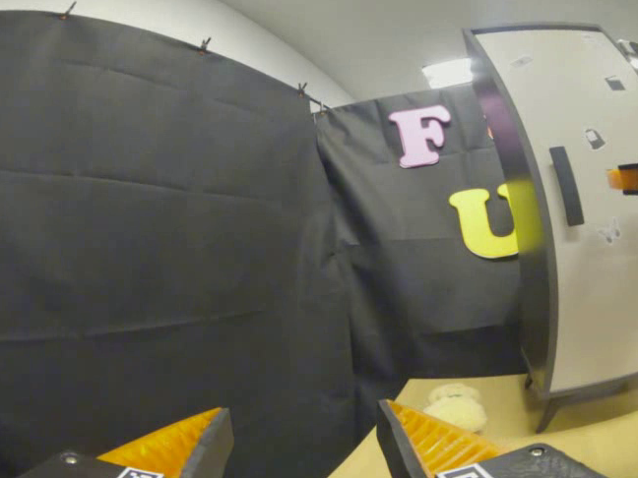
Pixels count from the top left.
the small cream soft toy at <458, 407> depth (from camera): 0.56 m
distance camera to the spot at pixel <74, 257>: 0.55 m
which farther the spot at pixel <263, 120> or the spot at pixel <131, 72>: The spot at pixel <263, 120>
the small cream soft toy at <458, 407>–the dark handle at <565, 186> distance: 0.56 m
